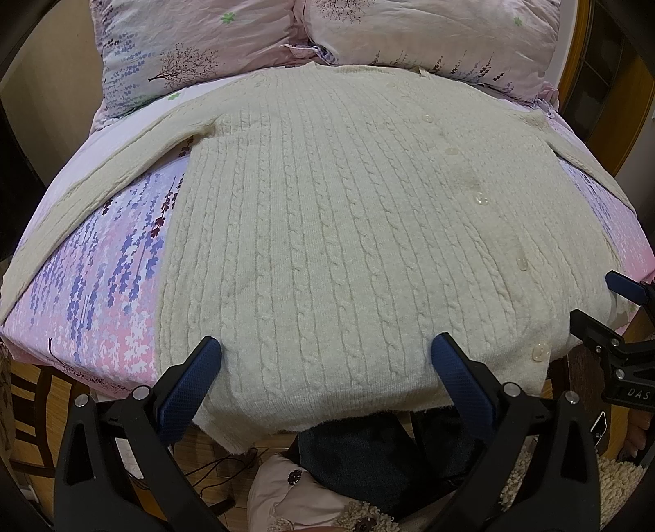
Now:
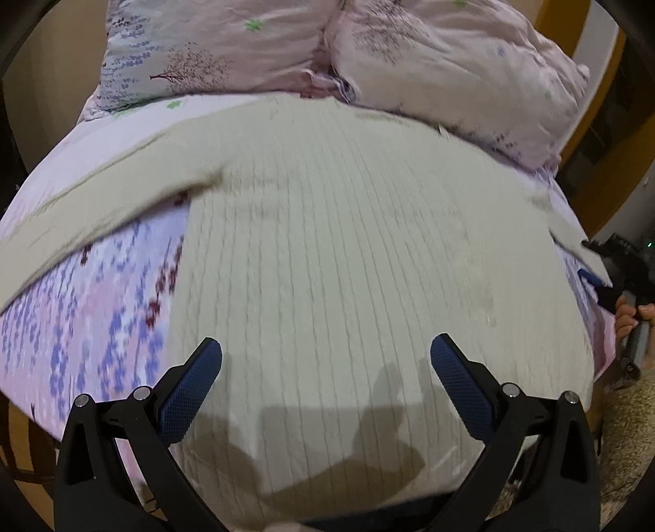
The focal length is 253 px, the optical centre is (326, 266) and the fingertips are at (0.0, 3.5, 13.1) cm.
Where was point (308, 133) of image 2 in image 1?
[289, 88]
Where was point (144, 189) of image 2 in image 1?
[153, 149]
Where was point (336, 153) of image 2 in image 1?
[314, 96]
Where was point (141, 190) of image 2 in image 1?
[151, 150]
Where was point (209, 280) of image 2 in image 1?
[202, 189]
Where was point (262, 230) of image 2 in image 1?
[247, 152]
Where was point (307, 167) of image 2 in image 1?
[287, 108]
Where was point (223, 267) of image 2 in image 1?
[214, 179]
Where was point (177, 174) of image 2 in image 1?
[177, 131]
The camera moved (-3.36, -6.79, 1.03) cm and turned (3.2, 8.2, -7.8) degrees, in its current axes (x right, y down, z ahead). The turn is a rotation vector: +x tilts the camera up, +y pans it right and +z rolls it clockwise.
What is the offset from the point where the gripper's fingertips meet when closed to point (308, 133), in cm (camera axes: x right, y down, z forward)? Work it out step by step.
Match in image 1: (289, 88)
Lens distortion: too large to triangulate
Depth by eye ≈ 25.2 cm
Right of the camera ≈ -2.0 cm
Down from the camera ≈ -14.7 cm
From the fingertips = (right, down, depth) − fingertips = (-2.0, -14.7, 25.2) − (0.0, 3.5, 13.1) = (-2.0, -18.2, 12.1) cm
If I closed now, would that point be between the fingertips? no
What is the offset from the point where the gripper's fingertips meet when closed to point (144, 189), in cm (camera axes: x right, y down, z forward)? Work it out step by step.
Match in image 1: (153, 149)
Lens distortion: too large to triangulate
Depth by eye ≈ 15.8 cm
Right of the camera ≈ -14.7 cm
Down from the camera ≈ -6.2 cm
From the fingertips = (right, down, depth) − fingertips = (-14.7, -6.2, 15.8) − (0.0, 3.5, 13.1) = (-14.7, -9.7, 2.7) cm
If I closed now, would that point be between the fingertips? no
